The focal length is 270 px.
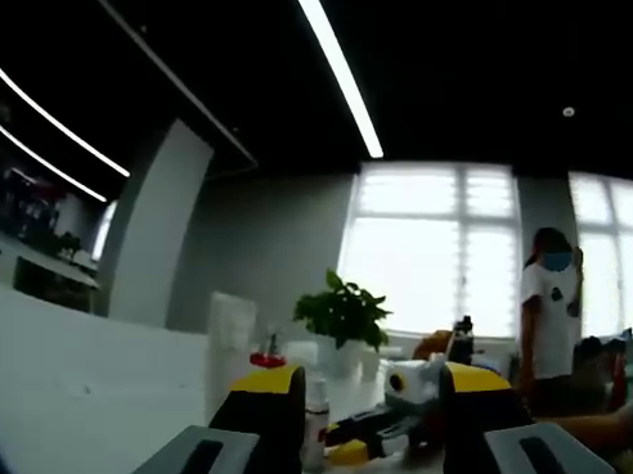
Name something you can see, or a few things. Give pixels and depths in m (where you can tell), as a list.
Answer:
- standing person [546,329]
- potted plant [344,310]: 0.951 m

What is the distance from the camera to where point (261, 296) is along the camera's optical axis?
283.9 cm

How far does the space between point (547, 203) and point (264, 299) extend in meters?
3.077

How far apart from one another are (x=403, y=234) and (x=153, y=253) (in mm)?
2489

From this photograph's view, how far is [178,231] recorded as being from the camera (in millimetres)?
2681

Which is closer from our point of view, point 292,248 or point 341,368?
point 341,368

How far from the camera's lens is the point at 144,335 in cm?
70.5

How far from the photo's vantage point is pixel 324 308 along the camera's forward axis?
978 millimetres

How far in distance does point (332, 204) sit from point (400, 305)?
49.91 inches

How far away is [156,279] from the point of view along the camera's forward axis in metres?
2.417

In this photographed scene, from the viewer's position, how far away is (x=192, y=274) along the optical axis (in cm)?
342.3

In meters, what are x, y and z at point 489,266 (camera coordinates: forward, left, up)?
(2.059, -1.518, -0.263)

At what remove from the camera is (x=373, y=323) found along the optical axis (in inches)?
37.37

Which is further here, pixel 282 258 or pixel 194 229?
pixel 194 229

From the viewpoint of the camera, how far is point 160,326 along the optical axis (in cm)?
239.6

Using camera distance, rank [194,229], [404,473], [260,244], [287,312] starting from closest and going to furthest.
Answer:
[404,473] → [287,312] → [260,244] → [194,229]

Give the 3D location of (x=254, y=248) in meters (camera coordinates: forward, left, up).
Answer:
(3.123, 0.729, -0.131)

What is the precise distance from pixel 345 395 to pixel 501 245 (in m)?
2.202
